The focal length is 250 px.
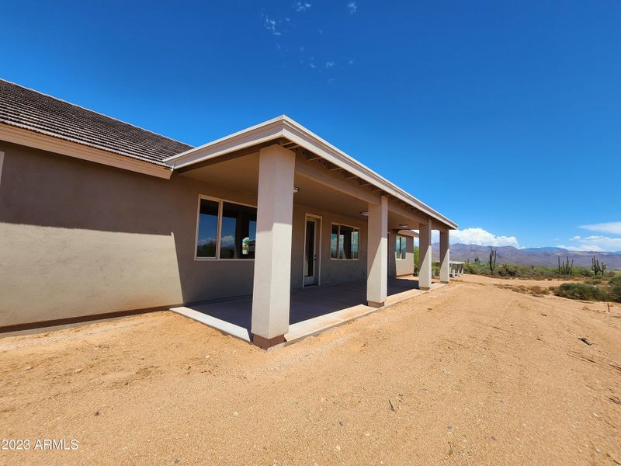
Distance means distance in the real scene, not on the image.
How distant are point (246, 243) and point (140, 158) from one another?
10.6ft

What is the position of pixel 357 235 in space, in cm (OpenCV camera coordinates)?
(231, 13, 1214)

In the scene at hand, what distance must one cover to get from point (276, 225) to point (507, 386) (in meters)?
3.48

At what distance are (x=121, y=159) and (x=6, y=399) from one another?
383 cm

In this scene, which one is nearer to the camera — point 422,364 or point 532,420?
point 532,420

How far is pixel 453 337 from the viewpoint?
15.0ft

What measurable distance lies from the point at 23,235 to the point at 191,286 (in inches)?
113

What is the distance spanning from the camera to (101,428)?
6.51ft

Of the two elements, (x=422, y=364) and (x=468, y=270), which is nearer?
(x=422, y=364)

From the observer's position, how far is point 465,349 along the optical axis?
4012 millimetres

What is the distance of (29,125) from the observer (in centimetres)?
380

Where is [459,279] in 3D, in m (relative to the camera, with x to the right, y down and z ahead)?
(9.48, 2.98, 15.65)

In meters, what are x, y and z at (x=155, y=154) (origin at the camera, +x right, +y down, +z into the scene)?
(-3.45, -1.74, 5.50)

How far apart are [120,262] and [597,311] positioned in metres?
13.2

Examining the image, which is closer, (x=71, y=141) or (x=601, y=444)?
(x=601, y=444)

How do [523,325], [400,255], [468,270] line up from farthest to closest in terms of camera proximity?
[468,270] > [400,255] > [523,325]

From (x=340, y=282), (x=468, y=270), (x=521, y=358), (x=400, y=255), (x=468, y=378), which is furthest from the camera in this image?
(x=468, y=270)

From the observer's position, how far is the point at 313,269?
9.54m

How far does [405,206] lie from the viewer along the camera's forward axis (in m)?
8.45

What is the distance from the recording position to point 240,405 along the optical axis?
2357mm

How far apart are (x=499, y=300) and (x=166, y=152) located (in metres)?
11.4

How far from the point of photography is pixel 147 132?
7.52 metres

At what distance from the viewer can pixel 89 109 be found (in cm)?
681
